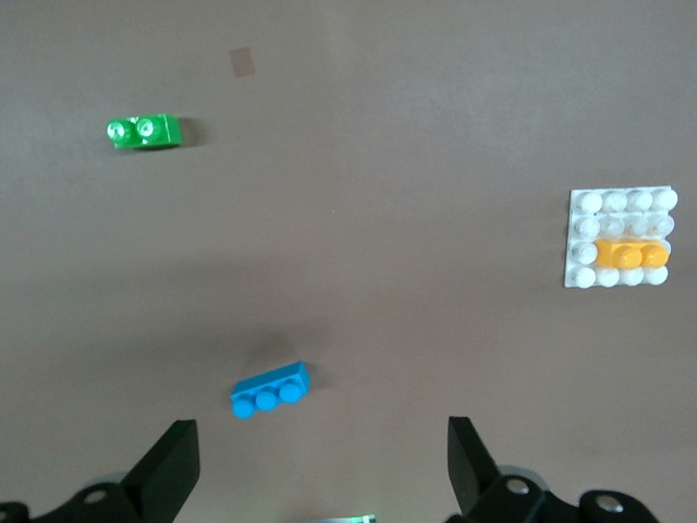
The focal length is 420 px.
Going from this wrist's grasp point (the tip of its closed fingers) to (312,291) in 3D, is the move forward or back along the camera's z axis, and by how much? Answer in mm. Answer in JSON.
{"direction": "forward", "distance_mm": 386}

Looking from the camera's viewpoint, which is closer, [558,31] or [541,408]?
[558,31]

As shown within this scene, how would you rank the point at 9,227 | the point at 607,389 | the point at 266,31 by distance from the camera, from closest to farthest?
1. the point at 266,31
2. the point at 9,227
3. the point at 607,389

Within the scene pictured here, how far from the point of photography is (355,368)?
0.577m

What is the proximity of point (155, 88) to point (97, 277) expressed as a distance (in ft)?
0.808

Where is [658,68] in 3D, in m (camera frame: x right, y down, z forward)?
(0.367, -0.237, 0.502)

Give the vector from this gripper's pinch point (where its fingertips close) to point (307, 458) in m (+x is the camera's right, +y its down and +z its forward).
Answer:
(-0.054, 0.215, 0.442)

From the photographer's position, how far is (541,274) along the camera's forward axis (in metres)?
0.556

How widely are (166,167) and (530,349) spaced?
532mm

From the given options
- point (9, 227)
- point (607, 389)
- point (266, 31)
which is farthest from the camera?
point (607, 389)

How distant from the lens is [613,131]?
0.517 m

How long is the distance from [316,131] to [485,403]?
434 millimetres

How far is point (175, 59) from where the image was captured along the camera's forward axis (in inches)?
19.07

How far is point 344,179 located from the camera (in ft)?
1.707

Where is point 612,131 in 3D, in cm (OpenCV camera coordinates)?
(32.2, -16.7, 51.7)

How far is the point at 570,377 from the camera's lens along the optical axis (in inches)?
23.24

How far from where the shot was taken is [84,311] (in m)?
0.547

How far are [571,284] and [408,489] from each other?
376mm

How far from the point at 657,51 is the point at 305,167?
1.445ft

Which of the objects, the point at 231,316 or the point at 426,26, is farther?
the point at 231,316

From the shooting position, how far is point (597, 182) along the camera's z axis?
0.531 m

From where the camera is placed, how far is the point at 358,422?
596mm

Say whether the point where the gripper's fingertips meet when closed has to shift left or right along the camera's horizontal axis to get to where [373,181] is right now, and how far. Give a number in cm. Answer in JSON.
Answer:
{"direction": "right", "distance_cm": 3.6}

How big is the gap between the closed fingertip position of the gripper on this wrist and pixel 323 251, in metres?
0.385

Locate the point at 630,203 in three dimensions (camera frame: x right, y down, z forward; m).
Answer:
(0.346, -0.078, 0.521)

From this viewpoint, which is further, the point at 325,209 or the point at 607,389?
the point at 607,389

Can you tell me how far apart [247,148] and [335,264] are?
0.584 feet
